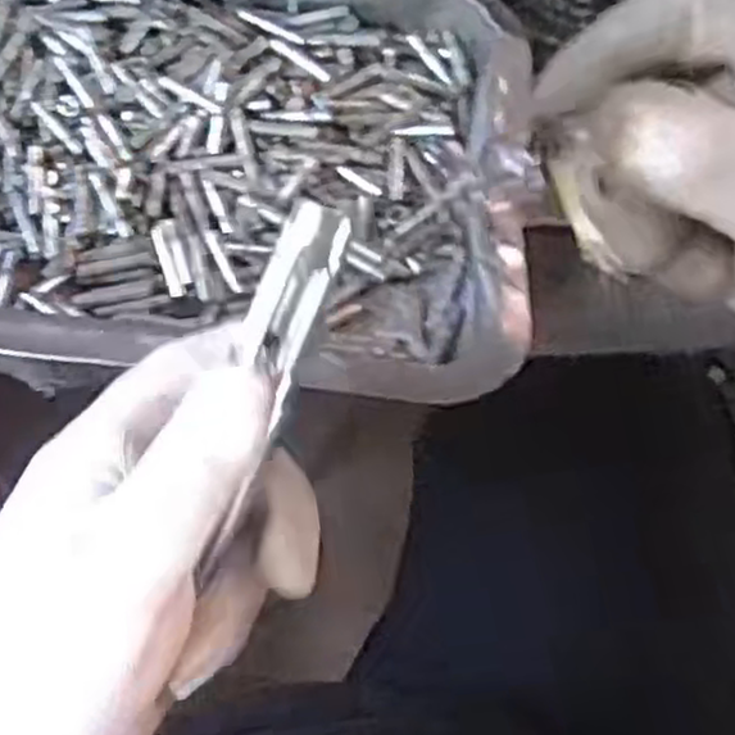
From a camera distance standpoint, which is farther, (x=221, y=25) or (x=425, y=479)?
(x=425, y=479)

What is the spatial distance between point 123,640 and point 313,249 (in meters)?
0.110

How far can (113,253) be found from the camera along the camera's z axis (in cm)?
33.4

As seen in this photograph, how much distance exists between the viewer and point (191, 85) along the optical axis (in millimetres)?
358

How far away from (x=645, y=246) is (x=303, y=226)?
87 mm

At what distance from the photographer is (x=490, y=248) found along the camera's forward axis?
345mm

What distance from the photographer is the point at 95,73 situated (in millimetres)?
347

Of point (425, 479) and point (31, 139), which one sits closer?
point (31, 139)

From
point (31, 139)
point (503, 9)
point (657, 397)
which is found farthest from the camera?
point (657, 397)

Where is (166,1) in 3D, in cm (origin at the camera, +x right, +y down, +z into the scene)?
(-8.2, -14.9, 36.8)

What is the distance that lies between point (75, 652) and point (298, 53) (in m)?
0.252

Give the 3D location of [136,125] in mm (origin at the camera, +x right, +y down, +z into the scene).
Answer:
(-89, -93, 349)

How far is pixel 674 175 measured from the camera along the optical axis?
0.717ft

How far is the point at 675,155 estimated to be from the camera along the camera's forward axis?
8.54 inches

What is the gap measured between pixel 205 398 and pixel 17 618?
7.2cm

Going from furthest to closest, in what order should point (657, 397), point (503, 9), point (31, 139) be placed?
point (657, 397), point (503, 9), point (31, 139)

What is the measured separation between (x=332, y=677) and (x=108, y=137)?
0.351 metres

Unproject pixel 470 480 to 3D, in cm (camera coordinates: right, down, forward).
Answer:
(6.4, 7.3, 63.3)

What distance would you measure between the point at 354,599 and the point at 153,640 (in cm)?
36.7

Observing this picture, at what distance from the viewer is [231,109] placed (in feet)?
1.167

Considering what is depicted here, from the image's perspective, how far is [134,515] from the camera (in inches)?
8.69

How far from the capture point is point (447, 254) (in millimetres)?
355

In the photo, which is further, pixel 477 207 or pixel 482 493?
pixel 482 493
